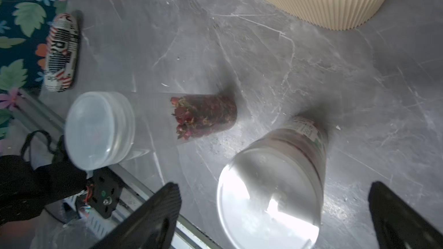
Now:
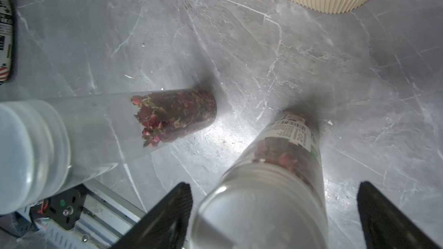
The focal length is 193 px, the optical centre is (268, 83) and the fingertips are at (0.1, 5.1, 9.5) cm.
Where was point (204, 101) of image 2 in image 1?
[227, 106]
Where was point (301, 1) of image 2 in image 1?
[311, 19]
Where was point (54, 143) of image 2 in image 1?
[126, 124]
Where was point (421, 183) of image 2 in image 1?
[427, 188]
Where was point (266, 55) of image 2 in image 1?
[281, 66]
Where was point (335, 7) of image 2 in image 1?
[341, 23]
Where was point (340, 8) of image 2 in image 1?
[346, 25]
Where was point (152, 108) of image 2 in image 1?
[187, 106]
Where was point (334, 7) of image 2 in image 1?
[340, 23]
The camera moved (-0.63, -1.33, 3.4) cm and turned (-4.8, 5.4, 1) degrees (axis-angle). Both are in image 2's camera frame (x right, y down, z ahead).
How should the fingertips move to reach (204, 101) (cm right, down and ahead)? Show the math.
Match in image 1: (227, 106)
Lens distortion: small, but non-square pixels can throw off triangulation
Estimated depth ≈ 24.3 cm
Right of the camera = (x - centre x) × depth / focal length = (204 - 268) × 24.3 / 193 = -8.1 cm
Down from the camera = (y - centre y) × depth / focal length = (101 - 83) × 24.3 / 193 = 2.3 cm
From the fingertips = (right, down, depth) - fingertips = (-8.1, 2.3, 24.3) - (0.1, 5.1, 9.5) = (-8.2, -2.8, 14.8) cm
Between the fingers? no
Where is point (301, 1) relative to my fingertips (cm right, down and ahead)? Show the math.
Match in image 1: (311, 19)
Lens distortion: small
With the camera's turn undone = (311, 19) rotated by (4.8, -5.4, -1) degrees = (292, 1)
Disparity in x = 292 - 301 = -9 px, too small to triangulate
Estimated depth ≈ 22.6 cm
Right of the camera ≈ 3.8 cm
Down from the camera ≈ -8.9 cm
From the fingertips = (right, down, depth) - fingertips = (3.8, -8.9, 22.6) - (0.1, 5.1, 9.5) = (3.7, -14.0, 13.1) cm
Between the fingers? no
